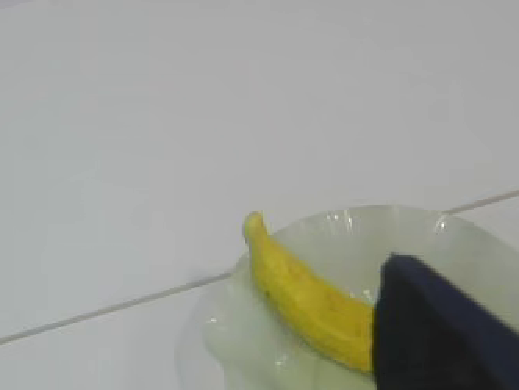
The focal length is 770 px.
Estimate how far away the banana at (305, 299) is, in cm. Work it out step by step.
Actual span ≈ 3.8 cm
Edges: (286, 323), (322, 279)
Span in the image = sqrt((322 - 286)^2 + (323 - 279)^2) = 57 px
Distance = focal length * actual span / span in the image = 770 * 3.8 / 57 = 51.3 cm
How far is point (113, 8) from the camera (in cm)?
103.2
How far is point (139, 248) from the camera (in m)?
0.655
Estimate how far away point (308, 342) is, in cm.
52.6
